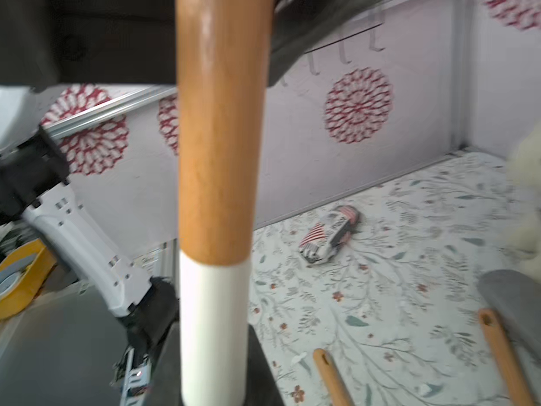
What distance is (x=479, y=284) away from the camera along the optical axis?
1.621 feet

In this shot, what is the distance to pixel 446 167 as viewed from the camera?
2.487 feet

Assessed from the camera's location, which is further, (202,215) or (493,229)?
(493,229)

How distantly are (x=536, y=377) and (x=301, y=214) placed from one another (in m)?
0.43

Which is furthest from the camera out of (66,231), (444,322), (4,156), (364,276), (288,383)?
(364,276)

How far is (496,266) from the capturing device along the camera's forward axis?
1.767 ft

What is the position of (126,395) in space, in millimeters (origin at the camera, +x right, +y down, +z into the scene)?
(-239, 296, 466)

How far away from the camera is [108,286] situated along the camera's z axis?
37.3 centimetres

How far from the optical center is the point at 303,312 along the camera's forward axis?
0.54 m

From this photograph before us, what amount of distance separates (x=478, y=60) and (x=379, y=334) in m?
0.61

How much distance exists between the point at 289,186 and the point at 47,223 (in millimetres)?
577

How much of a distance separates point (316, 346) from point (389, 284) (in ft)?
0.53

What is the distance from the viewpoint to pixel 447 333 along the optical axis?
1.552 feet

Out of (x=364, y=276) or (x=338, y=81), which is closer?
(x=364, y=276)

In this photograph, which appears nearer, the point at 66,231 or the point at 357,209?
the point at 66,231

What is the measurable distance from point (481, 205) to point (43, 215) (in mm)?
751

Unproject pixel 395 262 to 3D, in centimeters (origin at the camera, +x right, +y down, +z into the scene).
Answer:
(21.2, 9.5, 58.1)

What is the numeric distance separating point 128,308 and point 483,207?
2.149 ft

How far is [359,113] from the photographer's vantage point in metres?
0.75

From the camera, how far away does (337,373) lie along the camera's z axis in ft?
1.46

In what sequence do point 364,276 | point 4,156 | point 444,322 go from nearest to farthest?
point 4,156 → point 444,322 → point 364,276

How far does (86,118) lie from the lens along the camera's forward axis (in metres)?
0.54

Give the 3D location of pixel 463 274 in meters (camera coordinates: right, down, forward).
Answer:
(0.294, 0.101, 0.540)
